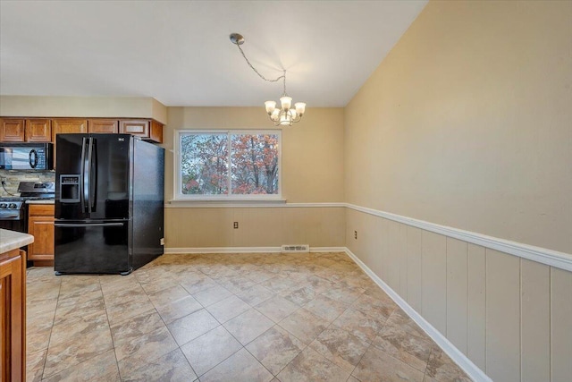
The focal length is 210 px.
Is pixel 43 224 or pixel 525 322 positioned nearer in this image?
pixel 525 322

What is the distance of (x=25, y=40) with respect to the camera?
196 centimetres

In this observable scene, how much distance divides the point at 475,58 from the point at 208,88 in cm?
283

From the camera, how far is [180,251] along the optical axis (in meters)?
3.51

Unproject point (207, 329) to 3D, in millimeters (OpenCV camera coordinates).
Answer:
(-627, 1111, 1662)

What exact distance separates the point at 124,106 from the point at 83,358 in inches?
125

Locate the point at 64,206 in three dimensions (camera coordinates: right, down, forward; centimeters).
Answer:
(-282, 19, 264)

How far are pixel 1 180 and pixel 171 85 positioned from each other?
322 centimetres

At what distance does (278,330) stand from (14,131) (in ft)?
15.4

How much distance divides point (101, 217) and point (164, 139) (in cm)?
154

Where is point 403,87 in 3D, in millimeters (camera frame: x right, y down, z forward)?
(1071, -945, 1889)

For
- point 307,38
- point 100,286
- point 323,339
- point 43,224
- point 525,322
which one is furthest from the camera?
point 43,224

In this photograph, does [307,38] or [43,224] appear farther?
[43,224]

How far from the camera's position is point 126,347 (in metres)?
1.47

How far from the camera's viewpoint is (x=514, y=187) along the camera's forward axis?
1025 millimetres

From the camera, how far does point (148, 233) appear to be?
3092 mm

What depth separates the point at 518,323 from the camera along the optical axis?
102 centimetres

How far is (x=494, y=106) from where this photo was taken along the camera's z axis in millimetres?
1108

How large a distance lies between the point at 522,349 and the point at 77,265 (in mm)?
4167

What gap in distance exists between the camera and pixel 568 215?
0.84 m

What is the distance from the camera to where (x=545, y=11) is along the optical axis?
0.90 metres

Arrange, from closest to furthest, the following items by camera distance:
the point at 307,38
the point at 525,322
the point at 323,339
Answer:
the point at 525,322 → the point at 323,339 → the point at 307,38

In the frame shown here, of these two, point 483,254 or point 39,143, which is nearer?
point 483,254
